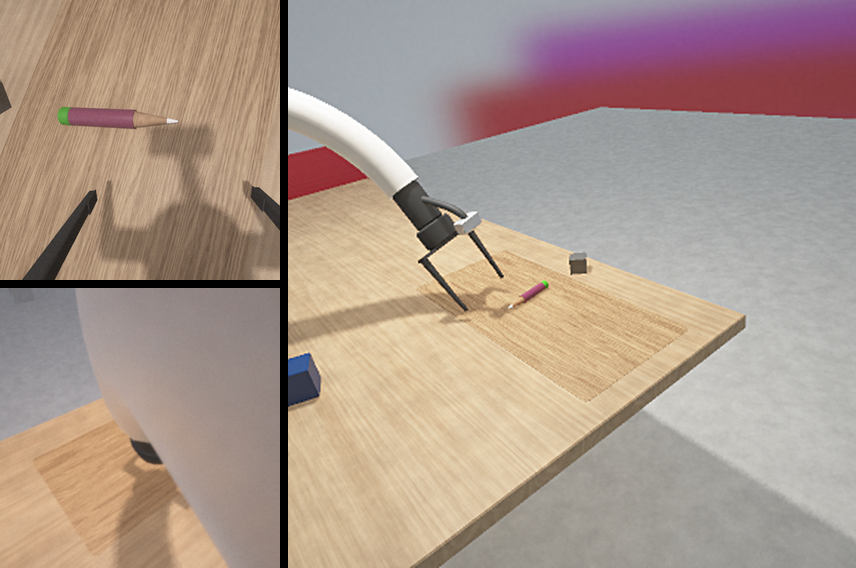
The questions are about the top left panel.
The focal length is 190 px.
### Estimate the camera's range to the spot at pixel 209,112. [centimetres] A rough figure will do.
17

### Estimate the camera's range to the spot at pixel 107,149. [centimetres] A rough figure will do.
18

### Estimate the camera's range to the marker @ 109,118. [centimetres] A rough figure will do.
17

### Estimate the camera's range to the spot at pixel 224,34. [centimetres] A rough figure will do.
18

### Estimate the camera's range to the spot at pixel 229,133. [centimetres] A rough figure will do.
16

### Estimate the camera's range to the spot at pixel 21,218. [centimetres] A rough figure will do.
19

